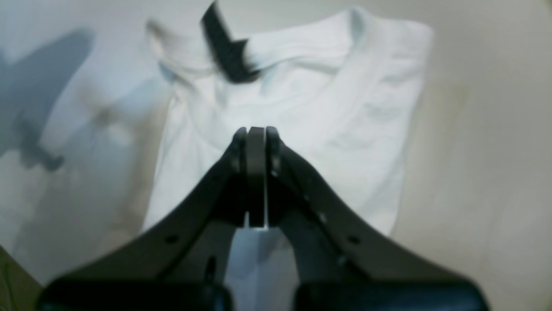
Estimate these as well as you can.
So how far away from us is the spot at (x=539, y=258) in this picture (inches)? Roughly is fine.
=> 7 in
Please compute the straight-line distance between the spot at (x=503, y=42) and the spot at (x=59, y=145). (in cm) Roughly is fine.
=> 38 cm
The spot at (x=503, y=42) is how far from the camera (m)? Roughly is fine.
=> 0.19 m
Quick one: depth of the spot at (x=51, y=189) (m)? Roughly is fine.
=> 0.19 m
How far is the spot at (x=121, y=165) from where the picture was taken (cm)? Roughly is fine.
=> 19 cm
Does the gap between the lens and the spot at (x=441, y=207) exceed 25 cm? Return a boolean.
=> False
